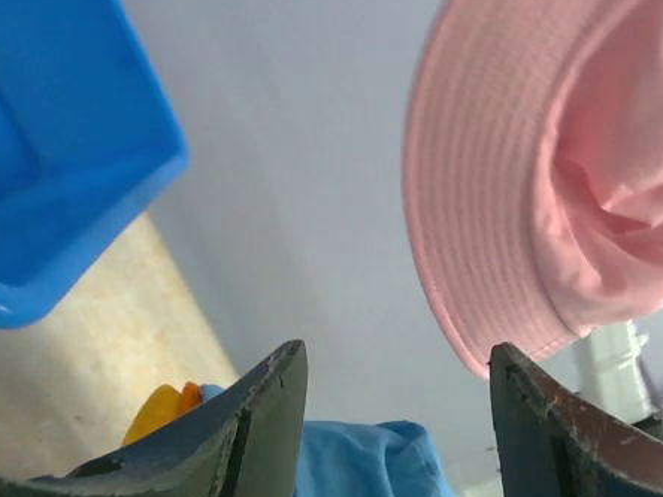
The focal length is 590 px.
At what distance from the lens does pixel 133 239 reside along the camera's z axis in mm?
694

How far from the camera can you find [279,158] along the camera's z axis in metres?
0.804

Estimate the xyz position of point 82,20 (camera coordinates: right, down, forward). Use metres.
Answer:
(-0.211, -0.195, 0.531)

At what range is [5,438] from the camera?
1.243 ft

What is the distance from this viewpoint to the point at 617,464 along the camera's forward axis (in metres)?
0.068

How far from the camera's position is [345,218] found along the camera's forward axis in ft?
2.741

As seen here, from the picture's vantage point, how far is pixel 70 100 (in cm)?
54.2

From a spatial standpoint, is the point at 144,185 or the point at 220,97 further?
the point at 220,97

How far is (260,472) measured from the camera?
101 millimetres

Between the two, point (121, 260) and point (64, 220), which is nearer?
point (64, 220)

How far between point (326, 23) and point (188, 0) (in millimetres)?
166

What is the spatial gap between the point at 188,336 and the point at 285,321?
0.606ft

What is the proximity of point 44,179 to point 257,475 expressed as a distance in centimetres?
50.6

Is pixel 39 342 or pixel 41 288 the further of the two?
pixel 39 342

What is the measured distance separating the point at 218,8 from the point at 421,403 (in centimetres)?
65.5

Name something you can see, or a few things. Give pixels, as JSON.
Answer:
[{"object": "orange-yellow scrap", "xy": [162, 412]}]

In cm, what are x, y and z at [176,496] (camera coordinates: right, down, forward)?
(-1.7, 2.7, 6.5)

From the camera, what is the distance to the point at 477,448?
3.240 feet
